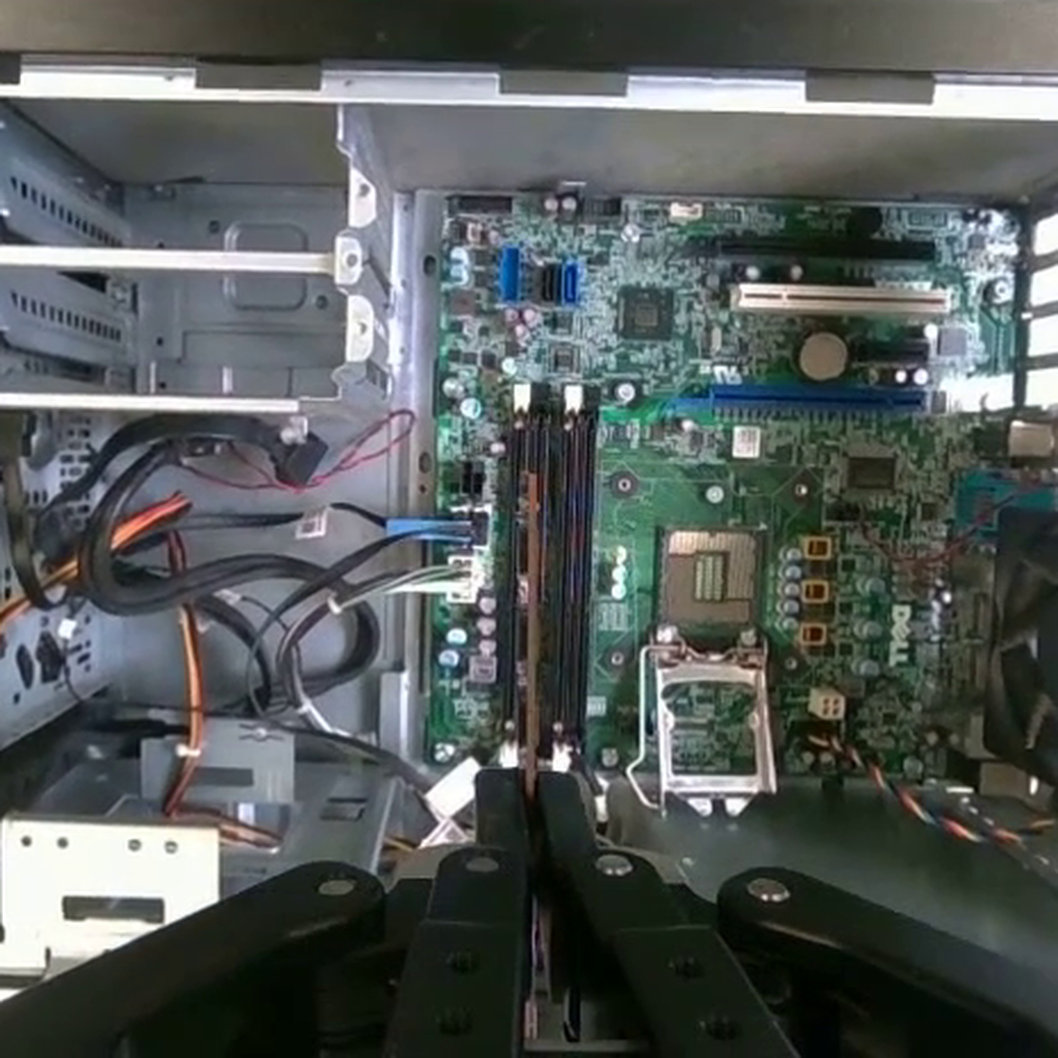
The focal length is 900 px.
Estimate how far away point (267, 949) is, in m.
0.09
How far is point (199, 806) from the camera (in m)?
0.35
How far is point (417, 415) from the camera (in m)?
0.39
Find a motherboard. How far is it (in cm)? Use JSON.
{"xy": [708, 444], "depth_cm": 37.9}
